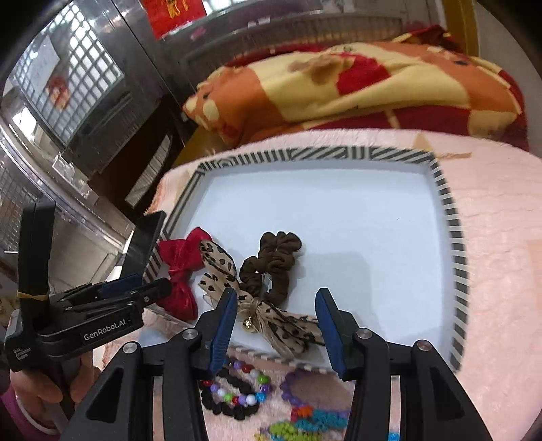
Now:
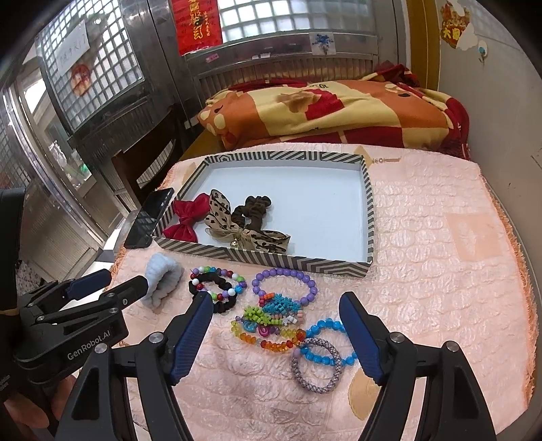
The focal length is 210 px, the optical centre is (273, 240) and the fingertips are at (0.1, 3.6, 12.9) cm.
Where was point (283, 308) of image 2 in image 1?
[325, 428]
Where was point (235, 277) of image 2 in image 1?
[255, 375]
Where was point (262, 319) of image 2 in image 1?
[295, 438]
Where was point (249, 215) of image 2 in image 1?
[268, 272]
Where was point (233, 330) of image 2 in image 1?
out of view
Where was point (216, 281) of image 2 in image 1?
[228, 380]
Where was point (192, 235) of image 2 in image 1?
[188, 299]
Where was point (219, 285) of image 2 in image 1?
[233, 385]
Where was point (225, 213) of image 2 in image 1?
[227, 279]
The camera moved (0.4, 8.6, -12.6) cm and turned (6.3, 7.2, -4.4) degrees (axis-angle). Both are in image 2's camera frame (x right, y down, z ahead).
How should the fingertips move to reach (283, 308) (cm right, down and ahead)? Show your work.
Same point in image 1: (325, 428)
Lens distortion: too large to triangulate
Depth by eye: about 22.3 cm
Right of the camera: about 1.1 cm
Down from the camera: about 7.6 cm
Offset = (right, down, depth) - fingertips = (1.1, 7.6, 22.3) - (0.1, 3.6, 12.9) = (1.0, 4.0, 9.4) cm
Between the fingers? no
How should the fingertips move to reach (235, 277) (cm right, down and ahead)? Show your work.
Same point in image 1: (255, 375)
Lens distortion: too large to triangulate
Depth by eye: about 26.6 cm
Right of the camera = (x - centre x) * depth / focal length = (235 - 273) * 26.6 / 210 = -4.8 cm
Down from the camera = (y - centre y) * depth / focal length = (277 - 240) * 26.6 / 210 = 4.7 cm
Offset = (right, down, depth) - fingertips = (-4.8, 4.7, 26.6) - (0.1, 3.6, 12.9) = (-4.9, 1.1, 13.7) cm
Between the fingers? no
